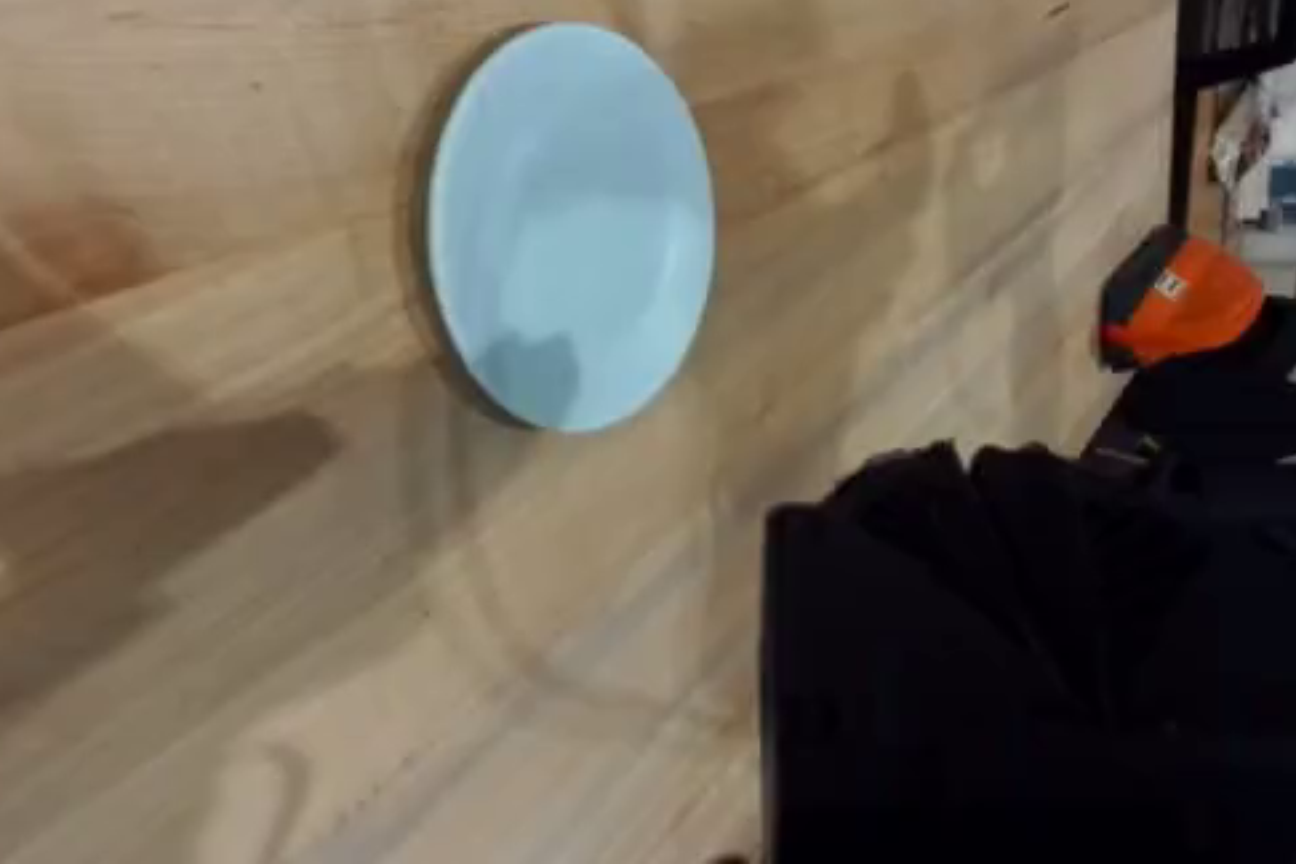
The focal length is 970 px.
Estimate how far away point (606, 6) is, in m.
0.29
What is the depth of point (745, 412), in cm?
37.4
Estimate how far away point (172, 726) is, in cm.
20.5
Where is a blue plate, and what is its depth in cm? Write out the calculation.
Location: (569, 188)
Opposite edges: (572, 25), (572, 430)
Apparent span = 430 - 25 = 405 px
Physical span ≈ 11.3 cm
Distance = focal length × physical span / apparent span = 970 × 11.3 / 405 = 27.1 cm
